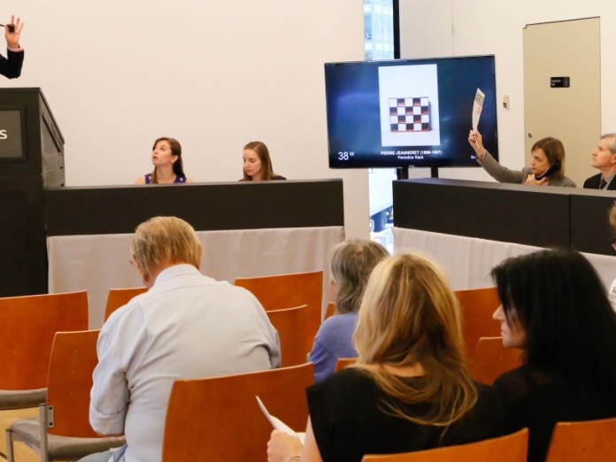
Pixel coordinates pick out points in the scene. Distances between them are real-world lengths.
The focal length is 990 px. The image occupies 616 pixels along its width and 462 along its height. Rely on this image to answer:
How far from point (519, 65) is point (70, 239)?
4.58 meters

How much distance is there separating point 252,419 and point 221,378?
161 mm

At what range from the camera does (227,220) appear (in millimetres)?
6351

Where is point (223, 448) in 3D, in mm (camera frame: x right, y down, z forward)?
(-214, 551, 2526)

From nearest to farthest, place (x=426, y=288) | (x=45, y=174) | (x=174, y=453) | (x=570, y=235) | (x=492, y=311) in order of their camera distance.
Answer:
(x=426, y=288) → (x=174, y=453) → (x=492, y=311) → (x=570, y=235) → (x=45, y=174)

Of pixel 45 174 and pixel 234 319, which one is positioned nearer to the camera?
pixel 234 319

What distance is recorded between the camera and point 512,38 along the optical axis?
8.87 meters

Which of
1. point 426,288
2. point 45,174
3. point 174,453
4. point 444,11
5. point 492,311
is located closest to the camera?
point 426,288

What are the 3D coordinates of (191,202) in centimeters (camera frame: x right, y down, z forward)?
(-74, -18, 631)

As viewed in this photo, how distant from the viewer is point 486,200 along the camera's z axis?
5272mm

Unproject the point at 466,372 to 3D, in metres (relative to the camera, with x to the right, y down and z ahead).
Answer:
(0.33, 0.29, 2.02)

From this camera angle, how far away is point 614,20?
25.5 feet

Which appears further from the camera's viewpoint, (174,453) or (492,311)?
(492,311)

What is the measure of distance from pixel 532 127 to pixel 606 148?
334cm

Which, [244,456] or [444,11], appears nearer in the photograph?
[244,456]

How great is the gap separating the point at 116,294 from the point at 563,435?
7.85 feet

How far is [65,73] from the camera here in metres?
8.38

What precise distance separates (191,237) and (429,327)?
50.7 inches

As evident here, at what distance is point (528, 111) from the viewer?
8809 millimetres

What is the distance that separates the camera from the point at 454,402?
1949 millimetres

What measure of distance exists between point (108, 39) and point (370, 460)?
7226 mm

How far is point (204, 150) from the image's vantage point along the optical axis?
28.8ft

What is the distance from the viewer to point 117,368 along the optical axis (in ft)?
8.96
